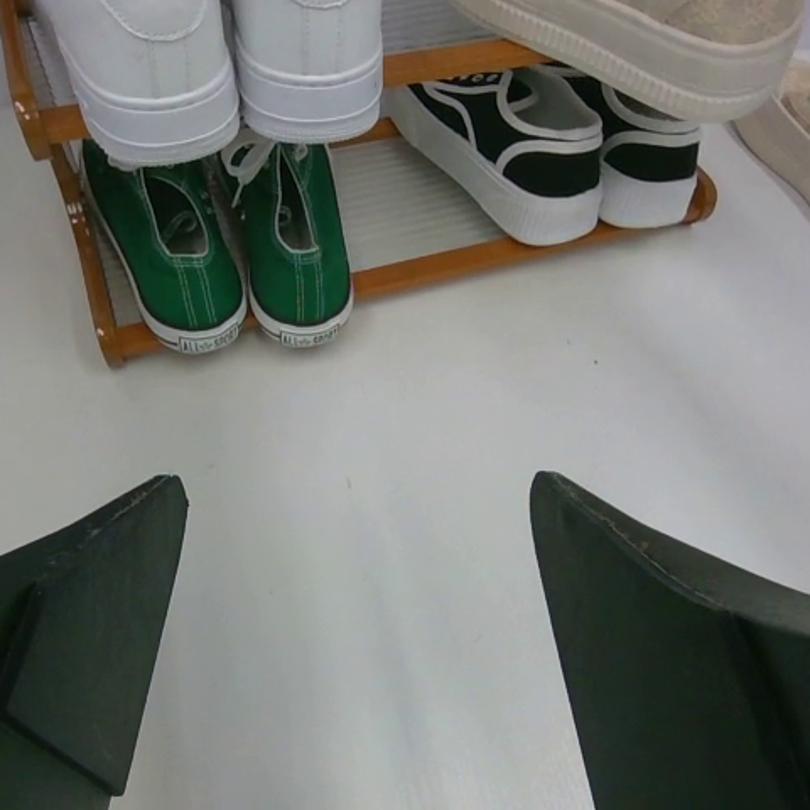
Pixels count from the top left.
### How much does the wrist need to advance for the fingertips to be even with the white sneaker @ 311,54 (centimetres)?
around 23.4 centimetres

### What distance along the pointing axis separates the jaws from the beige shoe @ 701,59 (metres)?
around 0.301 metres

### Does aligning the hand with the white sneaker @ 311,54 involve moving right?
nope

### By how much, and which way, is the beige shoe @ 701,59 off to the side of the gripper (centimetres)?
right by 19.1 centimetres

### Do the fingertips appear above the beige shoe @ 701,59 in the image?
nope

